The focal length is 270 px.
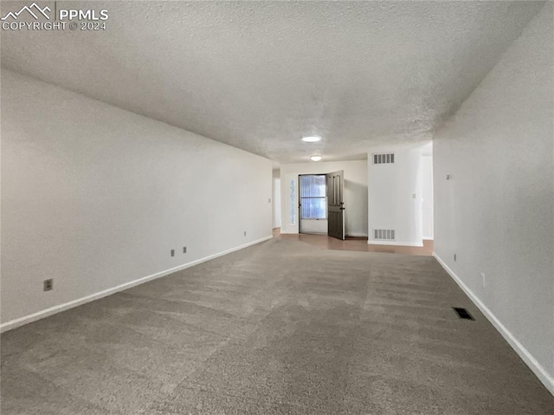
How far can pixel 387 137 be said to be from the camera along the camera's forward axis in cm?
512

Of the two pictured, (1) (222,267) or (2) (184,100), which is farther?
(1) (222,267)

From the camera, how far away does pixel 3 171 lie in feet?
7.75

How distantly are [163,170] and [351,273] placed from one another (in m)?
3.26

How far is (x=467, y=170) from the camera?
3121mm

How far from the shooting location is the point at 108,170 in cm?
327

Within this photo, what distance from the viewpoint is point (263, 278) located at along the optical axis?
155 inches

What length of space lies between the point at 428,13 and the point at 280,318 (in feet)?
8.47

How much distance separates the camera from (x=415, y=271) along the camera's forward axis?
13.9 ft

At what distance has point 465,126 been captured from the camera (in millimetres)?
3230

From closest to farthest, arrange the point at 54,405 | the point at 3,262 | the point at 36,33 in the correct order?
the point at 54,405
the point at 36,33
the point at 3,262

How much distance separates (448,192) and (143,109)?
4.40 metres

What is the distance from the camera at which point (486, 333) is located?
226 cm

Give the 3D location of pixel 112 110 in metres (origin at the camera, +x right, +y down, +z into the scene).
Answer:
(-1.99, -1.18, 3.30)

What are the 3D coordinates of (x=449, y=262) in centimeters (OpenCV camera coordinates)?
(259, 83, 409)

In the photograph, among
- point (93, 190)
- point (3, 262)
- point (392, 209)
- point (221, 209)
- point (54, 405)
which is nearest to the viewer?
point (54, 405)

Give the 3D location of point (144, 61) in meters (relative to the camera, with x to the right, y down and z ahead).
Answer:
(-1.08, -1.19, 2.23)

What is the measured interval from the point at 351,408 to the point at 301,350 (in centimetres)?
61

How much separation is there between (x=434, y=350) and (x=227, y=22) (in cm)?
271

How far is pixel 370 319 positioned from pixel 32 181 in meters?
3.44

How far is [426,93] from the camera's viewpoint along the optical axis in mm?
2963

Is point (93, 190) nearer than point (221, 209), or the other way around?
point (93, 190)

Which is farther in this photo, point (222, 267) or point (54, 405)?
point (222, 267)
